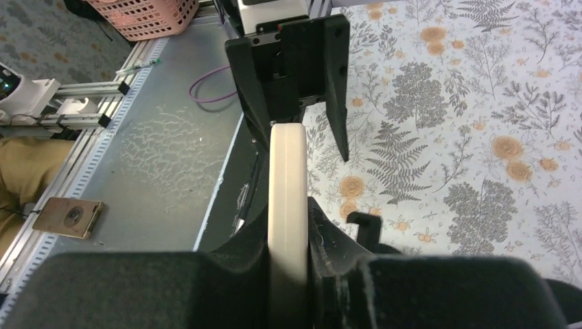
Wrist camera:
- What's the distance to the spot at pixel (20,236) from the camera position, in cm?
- 64.4 cm.
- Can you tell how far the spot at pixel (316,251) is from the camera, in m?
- 0.082 m.
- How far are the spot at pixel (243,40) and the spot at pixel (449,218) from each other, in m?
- 0.362 m.
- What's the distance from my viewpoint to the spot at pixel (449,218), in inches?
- 16.6 in.
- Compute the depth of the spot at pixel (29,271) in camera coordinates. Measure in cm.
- 58.9 cm.
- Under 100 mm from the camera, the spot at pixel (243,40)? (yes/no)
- No.
